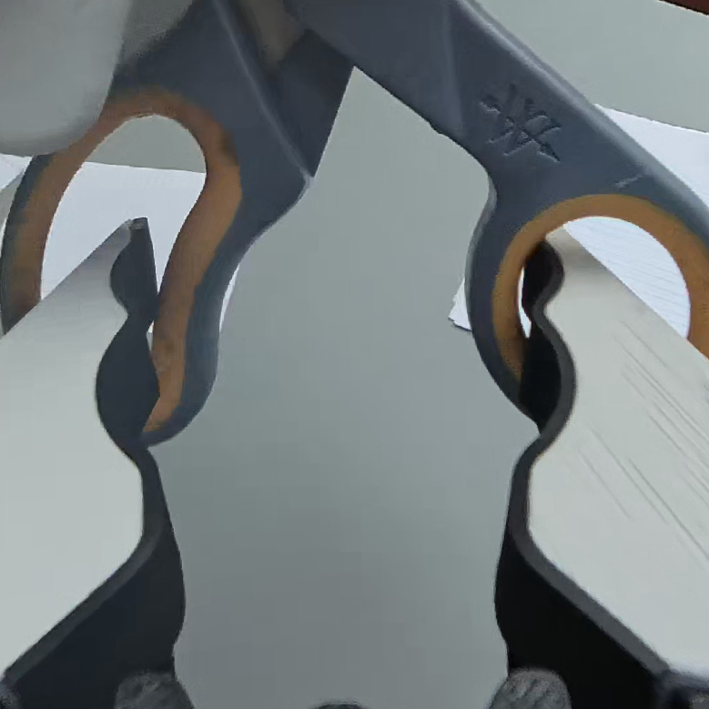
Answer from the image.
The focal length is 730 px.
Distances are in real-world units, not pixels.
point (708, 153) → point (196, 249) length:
458 mm
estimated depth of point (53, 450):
83 mm
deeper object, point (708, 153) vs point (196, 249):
point (708, 153)
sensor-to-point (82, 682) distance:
69 mm
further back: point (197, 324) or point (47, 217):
point (47, 217)
